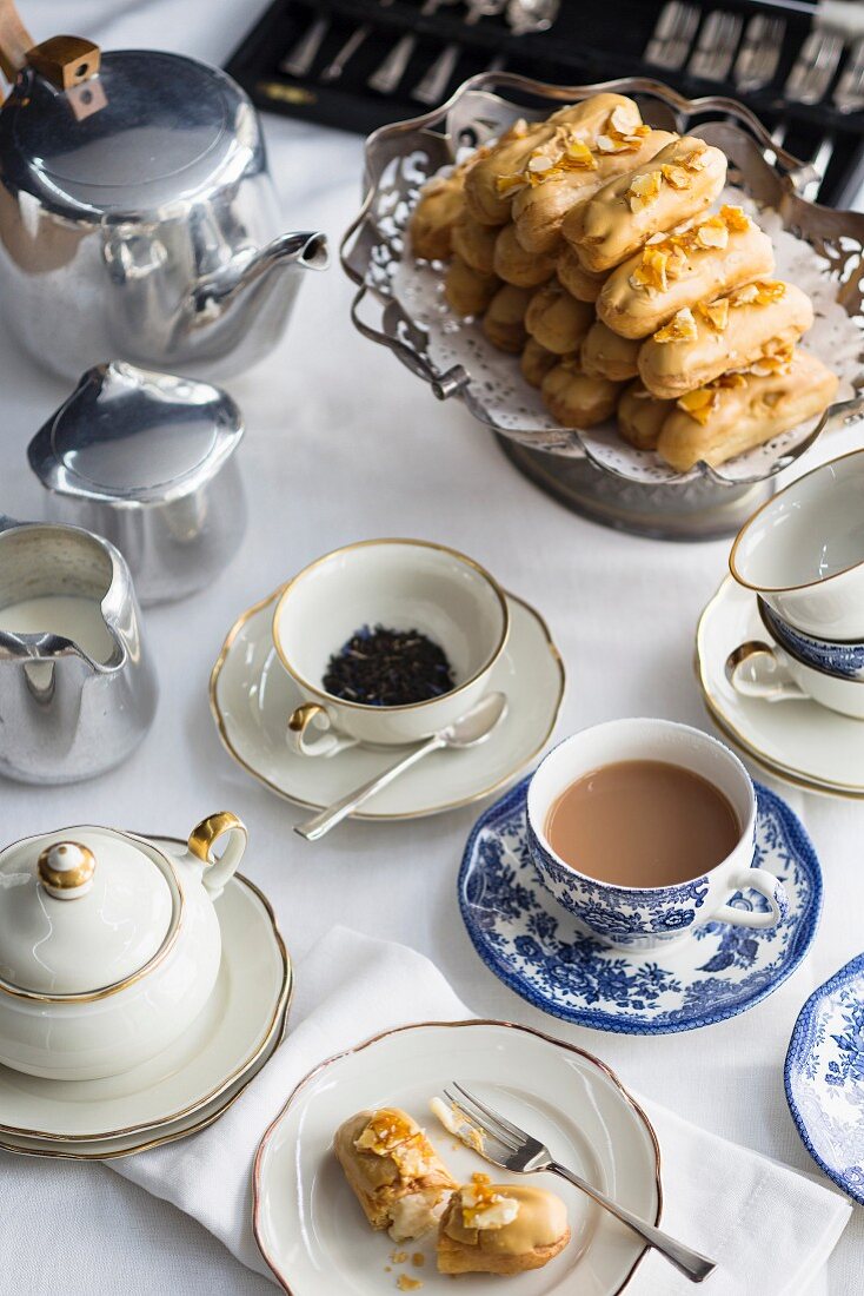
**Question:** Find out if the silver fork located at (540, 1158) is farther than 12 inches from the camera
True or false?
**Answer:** True

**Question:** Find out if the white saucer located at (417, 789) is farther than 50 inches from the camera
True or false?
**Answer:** False

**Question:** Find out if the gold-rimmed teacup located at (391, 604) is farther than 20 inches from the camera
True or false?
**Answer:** True

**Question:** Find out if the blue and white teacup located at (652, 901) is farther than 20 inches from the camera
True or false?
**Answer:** True

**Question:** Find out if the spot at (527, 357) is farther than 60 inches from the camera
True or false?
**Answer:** False

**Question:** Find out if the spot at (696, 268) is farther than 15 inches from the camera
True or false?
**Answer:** True

